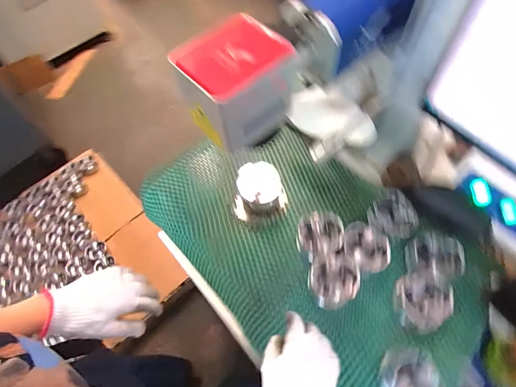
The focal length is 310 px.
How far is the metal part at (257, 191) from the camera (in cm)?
66.2
